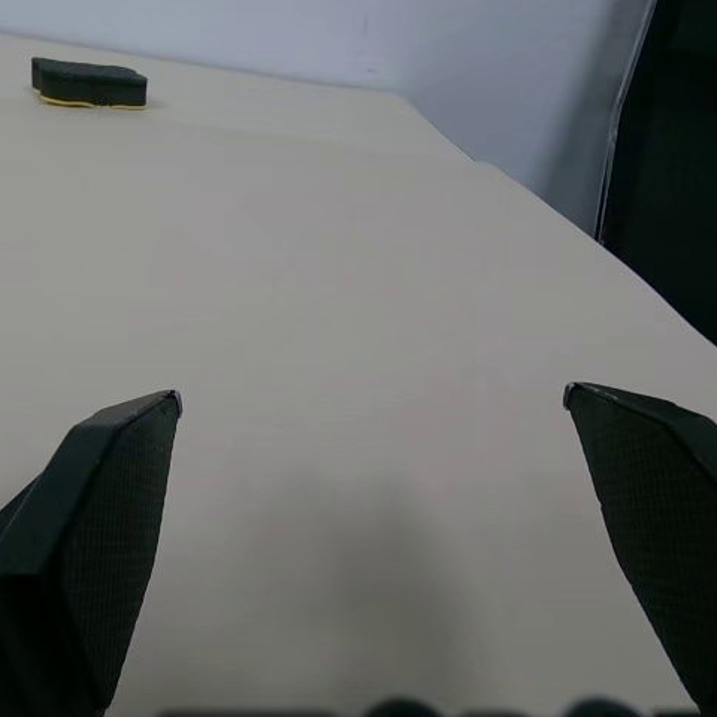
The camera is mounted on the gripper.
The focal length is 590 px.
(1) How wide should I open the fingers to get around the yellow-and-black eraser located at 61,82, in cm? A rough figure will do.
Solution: 3 centimetres
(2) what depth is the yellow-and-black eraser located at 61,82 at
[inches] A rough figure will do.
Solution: 16 inches
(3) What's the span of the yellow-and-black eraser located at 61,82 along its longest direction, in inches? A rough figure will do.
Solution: 3 inches
